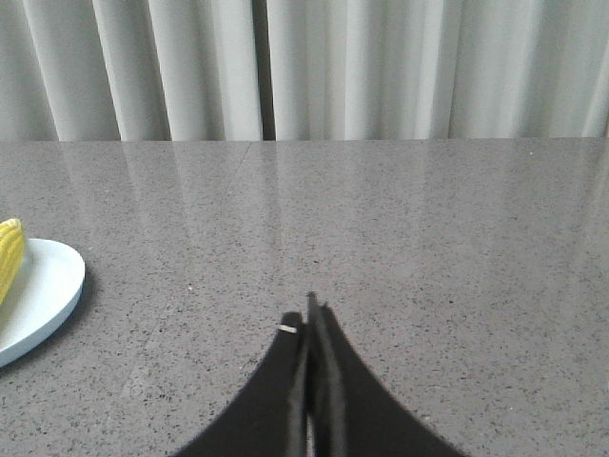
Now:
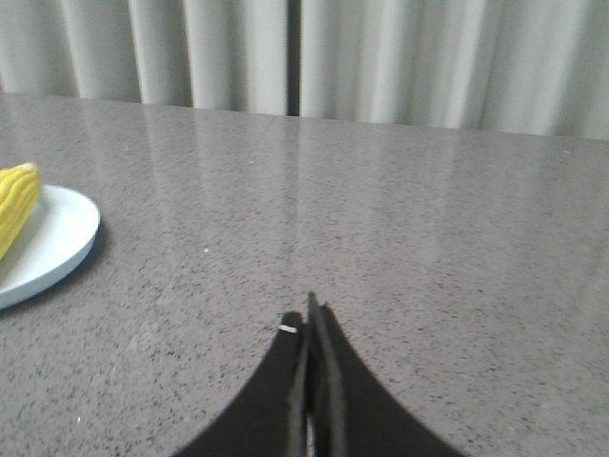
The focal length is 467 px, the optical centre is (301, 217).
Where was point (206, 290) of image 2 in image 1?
[193, 329]
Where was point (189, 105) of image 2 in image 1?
[167, 139]
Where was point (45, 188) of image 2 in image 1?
[30, 240]
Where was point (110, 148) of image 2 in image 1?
[92, 191]
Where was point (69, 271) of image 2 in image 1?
[60, 324]
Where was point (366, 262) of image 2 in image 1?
[343, 284]
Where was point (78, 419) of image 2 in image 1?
out of view
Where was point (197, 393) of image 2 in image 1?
[189, 433]
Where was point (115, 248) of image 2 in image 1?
[103, 295]
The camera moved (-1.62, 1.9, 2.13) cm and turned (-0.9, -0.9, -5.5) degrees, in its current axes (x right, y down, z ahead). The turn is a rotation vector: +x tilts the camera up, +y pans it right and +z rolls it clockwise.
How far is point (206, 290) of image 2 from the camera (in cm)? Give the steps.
In image 1: (193, 329)
Lens distortion: small
Corrected for the turn = (193, 329) rotated by (0.9, 0.9, 5.5) degrees = (191, 310)
Parallax in y = 310 - 290 = 20 px
Pixels from centre = 310 - 217 = 93 px
Depth = (focal length * move down - pixels from centre * move ahead) / parallax = (467 * 1.9 - 93 * 2.13) / 20 = (887.3 - 198.09) / 20 = 689.21 / 20 = 34.5 cm
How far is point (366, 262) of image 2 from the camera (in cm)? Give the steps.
In image 1: (343, 284)
Lens distortion: small
Corrected for the turn = (343, 284) rotated by (0.9, 0.9, 5.5) degrees = (344, 281)
Parallax in x = 344 - 366 = -22 px
Pixels from centre = 344 - 301 = 43 px
Depth = (focal length * move right - pixels from centre * move ahead) / parallax = (467 * (-1.62) - 43 * 2.13) / (-22) = (-756.54 - 91.59) / (-22) = -848.13 / (-22) = 38.6 cm
